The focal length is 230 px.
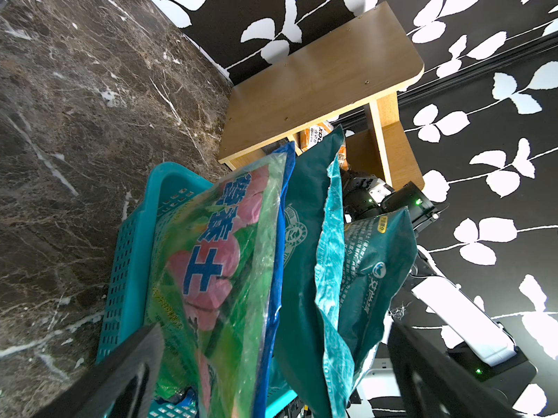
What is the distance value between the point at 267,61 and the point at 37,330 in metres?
0.671

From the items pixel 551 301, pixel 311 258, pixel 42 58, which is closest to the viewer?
pixel 311 258

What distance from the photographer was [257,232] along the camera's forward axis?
14.0 cm

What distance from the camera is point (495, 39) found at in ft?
2.247

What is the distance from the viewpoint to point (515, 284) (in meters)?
0.695

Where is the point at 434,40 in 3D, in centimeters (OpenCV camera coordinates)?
(43.7, -44.6, 65.5)

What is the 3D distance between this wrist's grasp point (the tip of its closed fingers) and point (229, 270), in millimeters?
56

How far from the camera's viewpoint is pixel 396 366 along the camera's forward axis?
100 millimetres

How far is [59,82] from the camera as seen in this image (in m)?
0.261

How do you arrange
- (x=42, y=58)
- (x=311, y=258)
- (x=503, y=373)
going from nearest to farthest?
(x=311, y=258) → (x=42, y=58) → (x=503, y=373)

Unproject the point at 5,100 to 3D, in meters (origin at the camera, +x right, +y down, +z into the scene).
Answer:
(-0.259, -0.096, 0.216)

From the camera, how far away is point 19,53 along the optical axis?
233mm

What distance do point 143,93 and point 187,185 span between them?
21.2 cm

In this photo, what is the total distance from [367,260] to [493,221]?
2.603 ft

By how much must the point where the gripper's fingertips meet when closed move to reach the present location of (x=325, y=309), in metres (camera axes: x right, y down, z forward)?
(0.030, 0.012, 0.054)

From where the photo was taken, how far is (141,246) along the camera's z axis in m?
0.194

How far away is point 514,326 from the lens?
0.686 m

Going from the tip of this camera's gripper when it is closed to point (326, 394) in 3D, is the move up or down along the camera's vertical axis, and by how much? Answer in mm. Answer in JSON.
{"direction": "down", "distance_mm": 41}

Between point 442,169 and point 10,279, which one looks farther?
point 442,169

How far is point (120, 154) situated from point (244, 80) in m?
0.426

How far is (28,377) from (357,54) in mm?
585

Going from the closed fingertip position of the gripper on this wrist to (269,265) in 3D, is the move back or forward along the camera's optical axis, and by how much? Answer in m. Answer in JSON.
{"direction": "forward", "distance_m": 0.030}

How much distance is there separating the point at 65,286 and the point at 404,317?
900mm

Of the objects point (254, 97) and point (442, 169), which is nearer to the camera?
point (254, 97)

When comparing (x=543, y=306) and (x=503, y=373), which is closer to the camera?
(x=503, y=373)

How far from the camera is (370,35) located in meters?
0.445

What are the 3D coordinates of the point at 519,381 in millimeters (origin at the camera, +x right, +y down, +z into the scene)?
(366, 246, 367)
